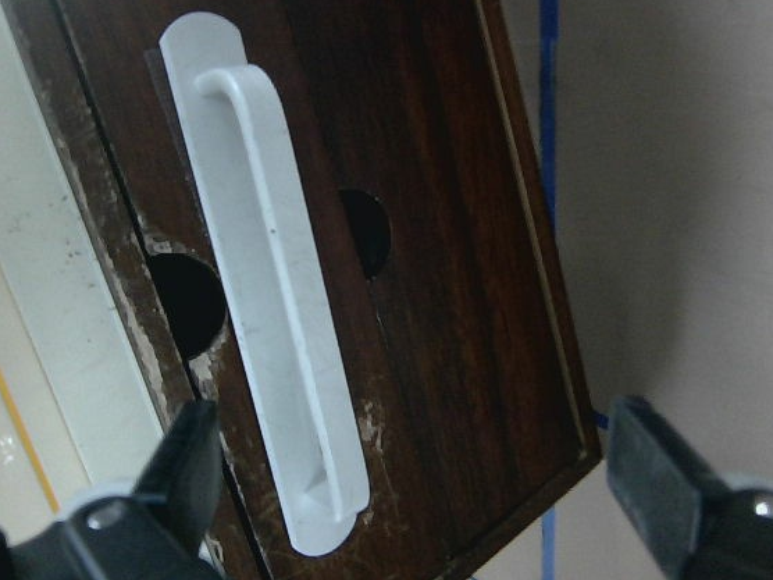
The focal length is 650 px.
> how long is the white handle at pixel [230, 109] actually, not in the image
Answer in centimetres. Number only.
21
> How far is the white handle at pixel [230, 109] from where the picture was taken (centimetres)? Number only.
22
